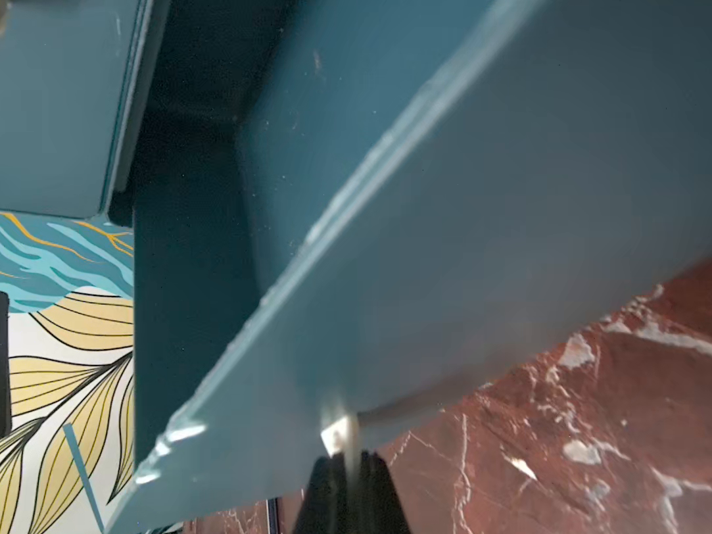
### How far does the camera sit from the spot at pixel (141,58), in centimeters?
12.9 centimeters

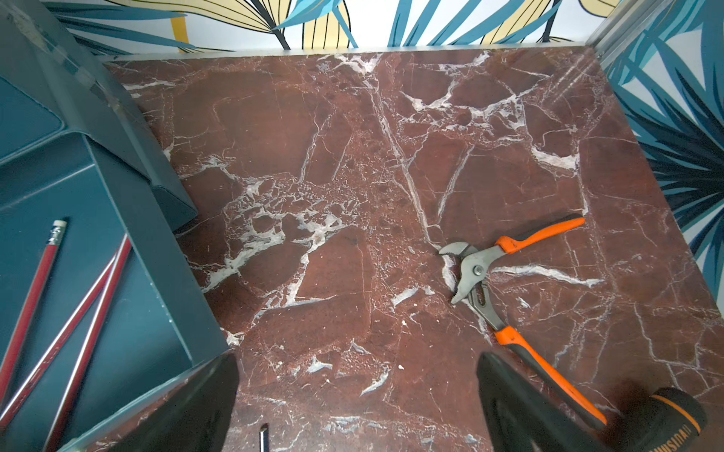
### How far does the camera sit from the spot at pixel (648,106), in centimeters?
39.2 centimeters

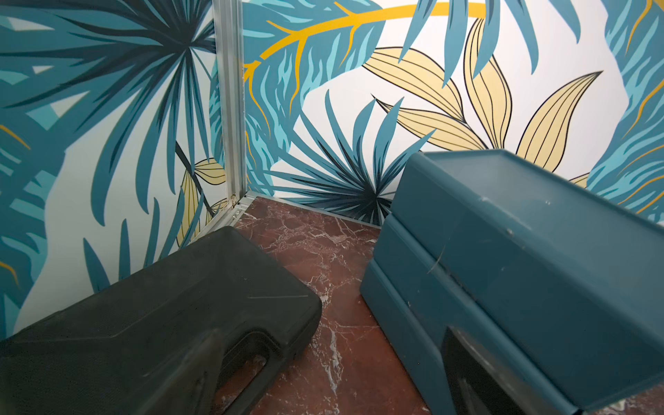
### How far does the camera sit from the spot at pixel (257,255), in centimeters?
31.1 centimeters

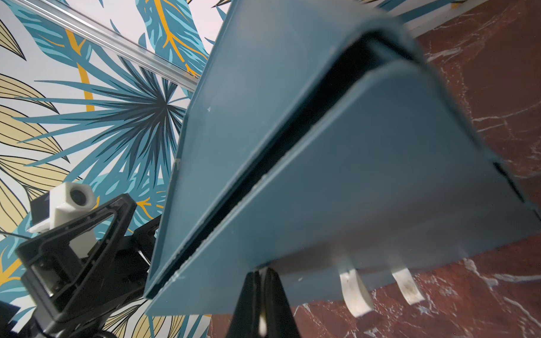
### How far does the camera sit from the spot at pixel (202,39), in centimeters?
42.4 centimeters

